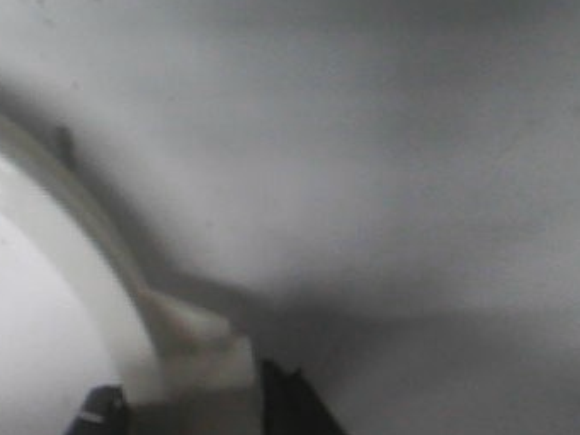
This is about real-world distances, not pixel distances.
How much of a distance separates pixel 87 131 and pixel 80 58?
0.01 meters

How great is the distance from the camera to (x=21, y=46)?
0.385ft

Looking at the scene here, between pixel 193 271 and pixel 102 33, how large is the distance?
3.8cm

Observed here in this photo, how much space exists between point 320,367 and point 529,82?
54 mm

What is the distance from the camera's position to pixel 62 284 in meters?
0.12

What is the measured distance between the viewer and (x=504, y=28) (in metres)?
0.13

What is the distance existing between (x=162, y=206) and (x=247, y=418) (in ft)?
0.13

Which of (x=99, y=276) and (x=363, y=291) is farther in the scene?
(x=363, y=291)

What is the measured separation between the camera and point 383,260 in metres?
0.13

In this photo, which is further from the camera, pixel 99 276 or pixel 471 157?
pixel 471 157

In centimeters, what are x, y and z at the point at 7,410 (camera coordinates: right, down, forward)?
(-4.5, 3.1, 12.9)

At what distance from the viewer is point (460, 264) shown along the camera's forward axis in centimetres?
13.4

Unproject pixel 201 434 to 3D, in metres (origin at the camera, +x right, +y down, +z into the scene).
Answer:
(-0.012, 0.030, 0.116)

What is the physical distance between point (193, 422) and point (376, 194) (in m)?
0.04

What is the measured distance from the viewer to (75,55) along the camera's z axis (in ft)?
0.39

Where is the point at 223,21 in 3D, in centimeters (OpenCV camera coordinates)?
(-1.0, -2.8, 12.1)

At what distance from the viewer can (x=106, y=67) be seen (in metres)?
0.12

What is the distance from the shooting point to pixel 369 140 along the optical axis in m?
0.13

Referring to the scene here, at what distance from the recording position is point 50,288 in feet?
0.41
